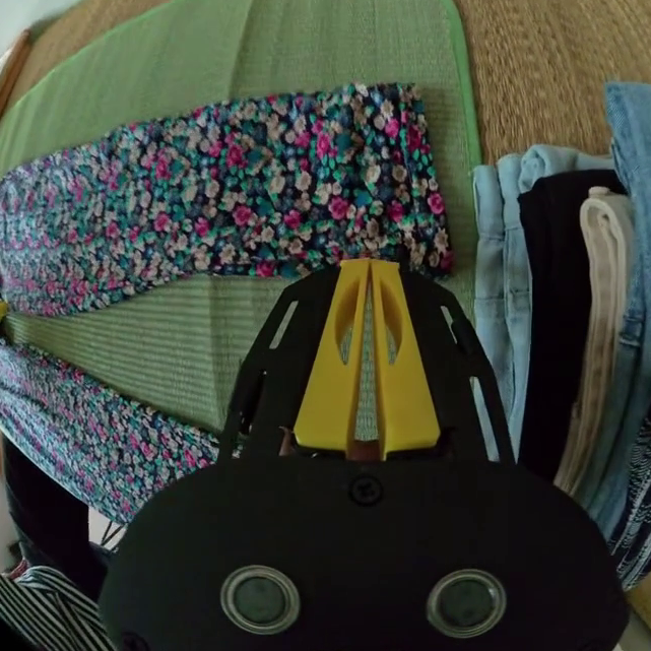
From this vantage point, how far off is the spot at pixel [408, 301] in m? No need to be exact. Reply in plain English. Roughly 0.09m.
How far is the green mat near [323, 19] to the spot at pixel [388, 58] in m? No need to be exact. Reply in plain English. Around 0.07m.
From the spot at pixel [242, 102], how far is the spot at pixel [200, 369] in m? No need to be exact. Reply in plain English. They're about 0.19m apart.
